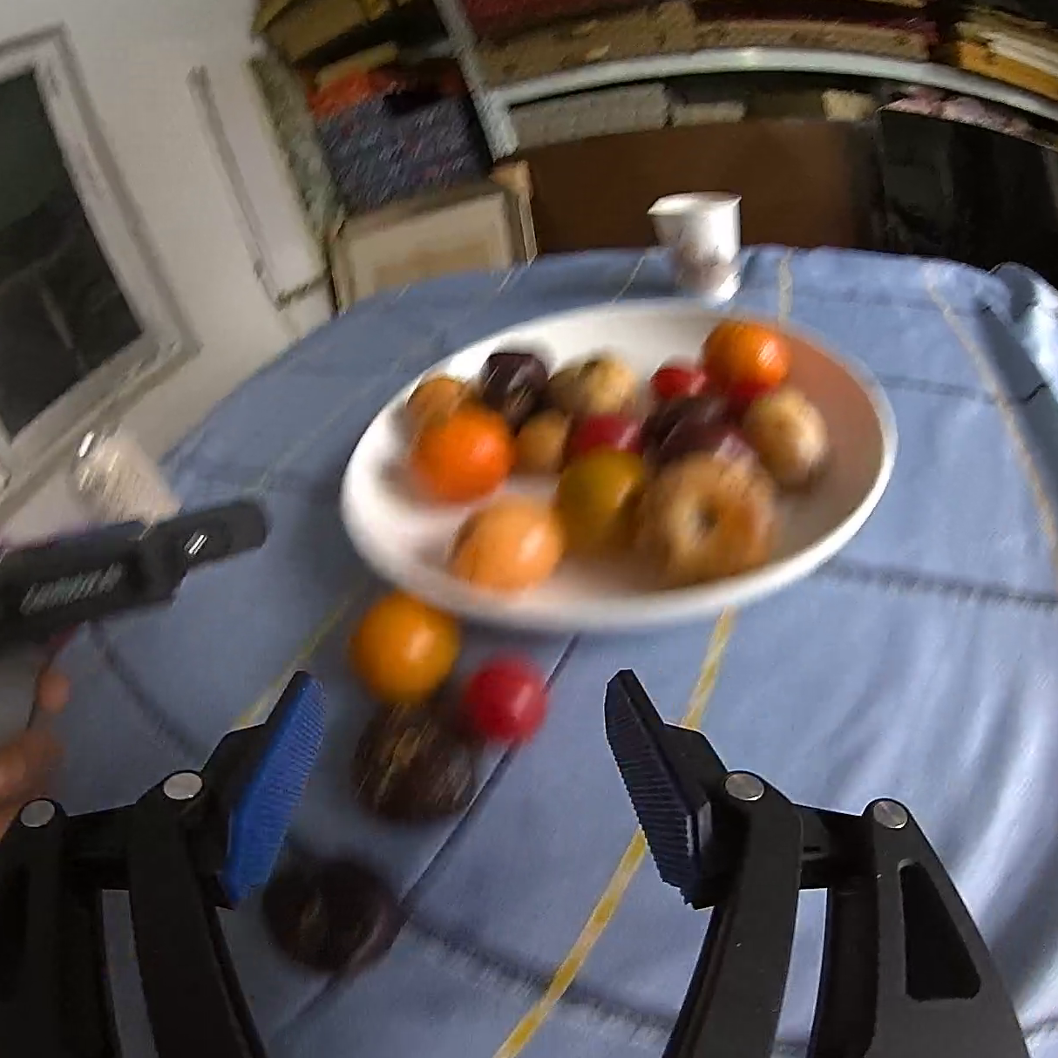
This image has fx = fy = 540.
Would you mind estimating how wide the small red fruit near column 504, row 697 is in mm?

26 mm

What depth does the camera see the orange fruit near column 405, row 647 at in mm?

172 mm

